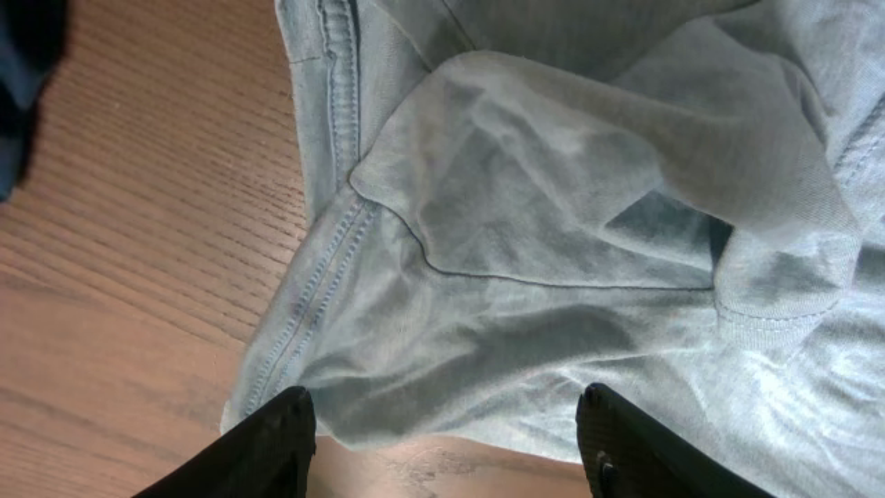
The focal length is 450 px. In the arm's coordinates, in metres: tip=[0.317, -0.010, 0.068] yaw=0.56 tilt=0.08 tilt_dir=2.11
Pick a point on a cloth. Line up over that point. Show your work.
Cloth: at (595, 179)
Where the gripper would land: (444, 270)
Error right in the picture: about 0.048 m
Error up in the picture: about 0.036 m
Picture right, in the arm's axes = (cos(yaw), sin(yaw)) = (cos(0.56), sin(0.56)) = (0.847, 0.531)
Picture up, in the arm's axes = (-sin(yaw), cos(yaw)) = (-0.531, 0.847)
Move = error right * picture right + error up * picture up = 0.048 * (0.847, 0.531) + 0.036 * (-0.531, 0.847) = (0.022, 0.056) m
Goal = tip + move = (0.317, -0.010) + (0.022, 0.056) = (0.339, 0.046) m
Length of the move = sqrt(0.022^2 + 0.056^2) = 0.060 m
Lined up already (within 0.02 m)? 0.060 >= 0.02, so no
